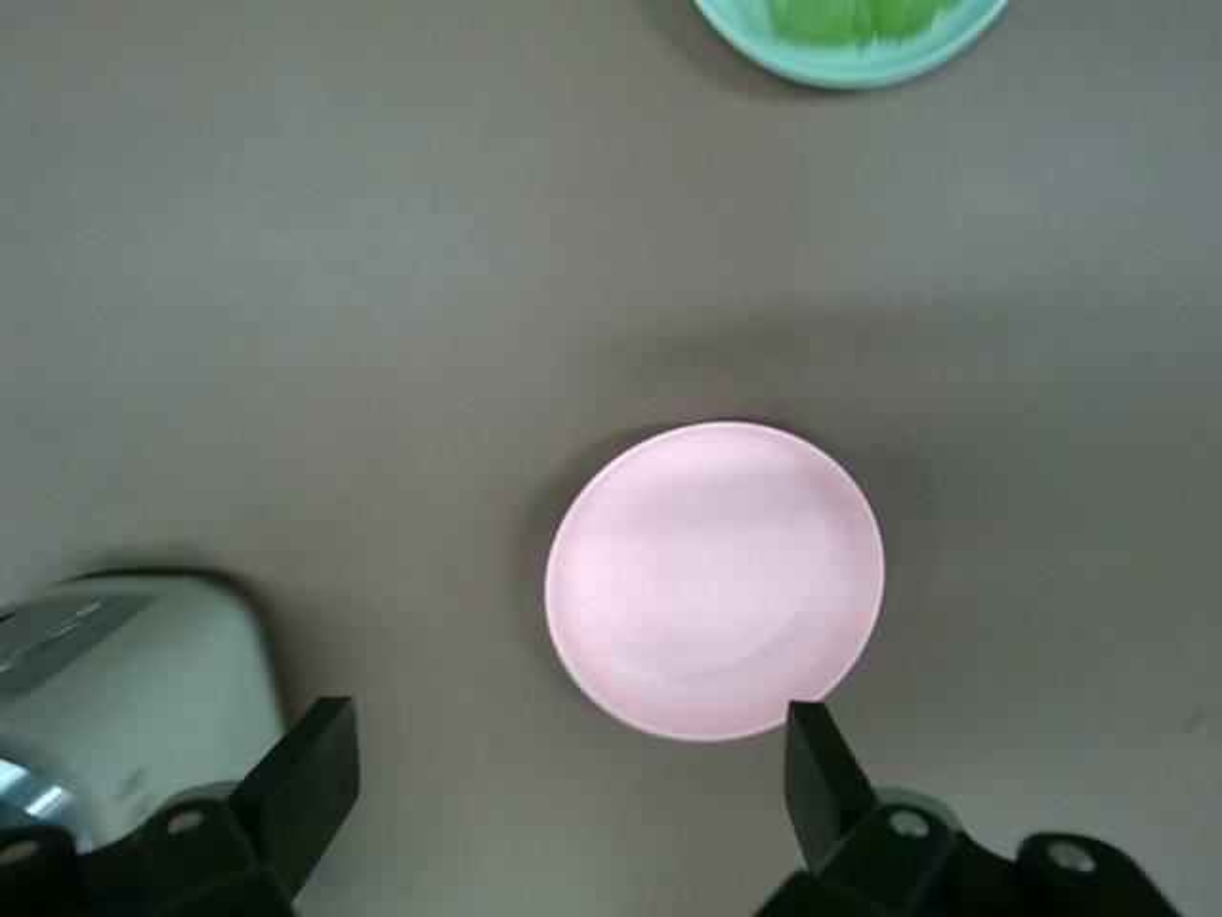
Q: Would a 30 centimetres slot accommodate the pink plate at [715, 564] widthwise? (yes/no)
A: yes
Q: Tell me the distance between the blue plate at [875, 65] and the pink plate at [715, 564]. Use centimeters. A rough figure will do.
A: approx. 29 centimetres
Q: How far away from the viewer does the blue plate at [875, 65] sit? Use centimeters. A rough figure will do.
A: approx. 38 centimetres
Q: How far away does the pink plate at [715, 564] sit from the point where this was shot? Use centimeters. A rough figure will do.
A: approx. 45 centimetres
